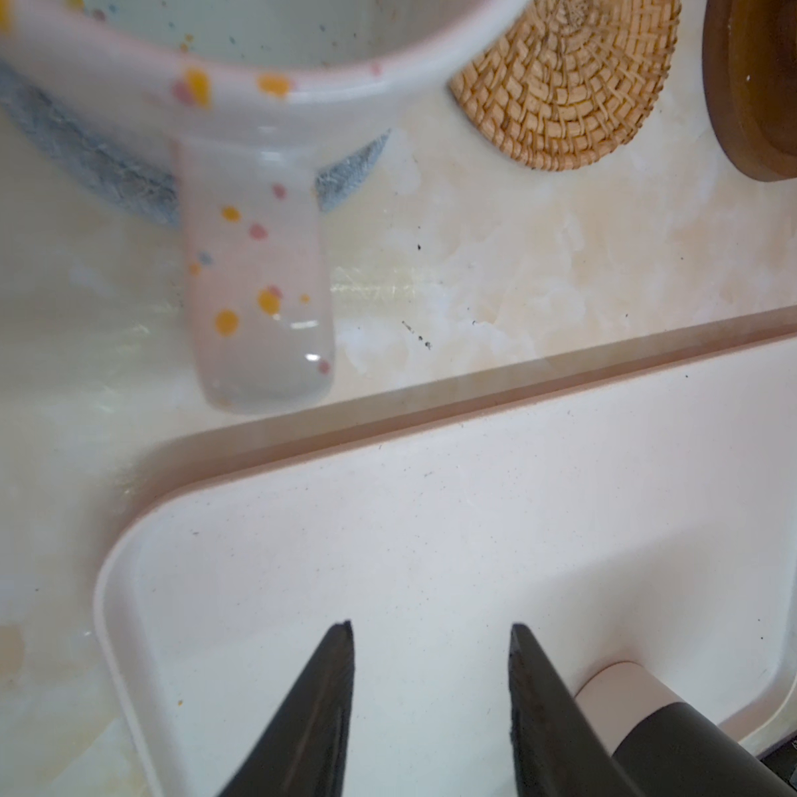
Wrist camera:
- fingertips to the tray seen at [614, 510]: 0.157 m
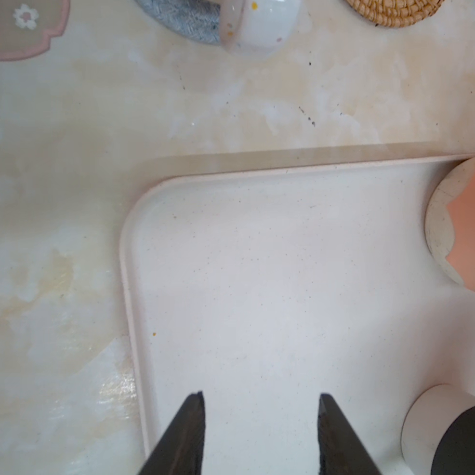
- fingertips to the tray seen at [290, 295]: 0.107 m
